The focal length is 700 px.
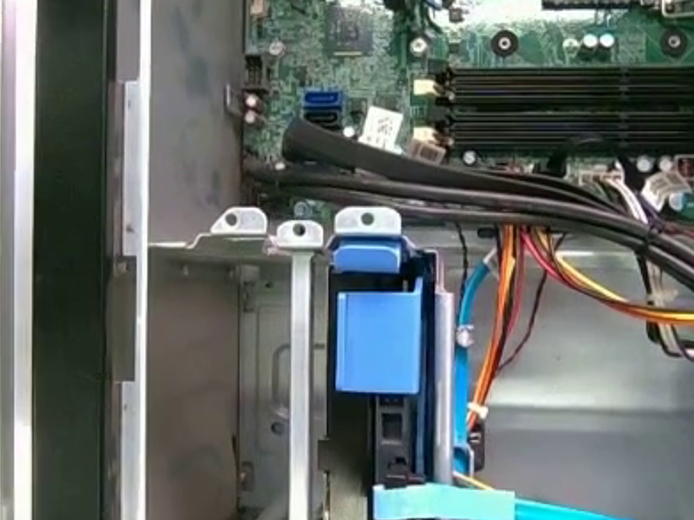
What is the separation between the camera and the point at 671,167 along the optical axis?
29.6cm

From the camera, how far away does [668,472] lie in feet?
1.03

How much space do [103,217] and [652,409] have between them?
26.0 cm

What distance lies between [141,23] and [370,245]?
8.1 cm

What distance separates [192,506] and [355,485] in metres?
0.11

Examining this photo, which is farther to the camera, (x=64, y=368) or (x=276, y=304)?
(x=276, y=304)

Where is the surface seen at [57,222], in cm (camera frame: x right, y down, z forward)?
(-7.1, -0.9, 17.8)

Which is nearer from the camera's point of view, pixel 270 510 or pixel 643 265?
pixel 643 265

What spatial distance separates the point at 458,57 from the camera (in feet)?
1.06

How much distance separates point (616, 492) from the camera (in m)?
0.32

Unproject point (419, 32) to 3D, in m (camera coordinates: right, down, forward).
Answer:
(0.034, -0.104, 0.325)

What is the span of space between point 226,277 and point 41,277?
0.15 metres

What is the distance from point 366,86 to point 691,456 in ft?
0.76

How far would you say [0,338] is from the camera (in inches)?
14.69

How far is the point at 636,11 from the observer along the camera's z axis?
0.31 m

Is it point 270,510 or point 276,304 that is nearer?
point 270,510

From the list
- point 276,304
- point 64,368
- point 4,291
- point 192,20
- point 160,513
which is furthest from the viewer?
point 4,291

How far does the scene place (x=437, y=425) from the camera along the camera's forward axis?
18.9 cm

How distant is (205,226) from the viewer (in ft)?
0.95

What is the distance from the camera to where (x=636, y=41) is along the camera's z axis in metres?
0.31

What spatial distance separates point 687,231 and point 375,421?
0.17 meters

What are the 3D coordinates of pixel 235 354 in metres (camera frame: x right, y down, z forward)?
(-0.053, 0.045, 0.336)

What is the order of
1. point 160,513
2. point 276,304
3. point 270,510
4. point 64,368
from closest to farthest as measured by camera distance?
point 64,368 < point 160,513 < point 270,510 < point 276,304
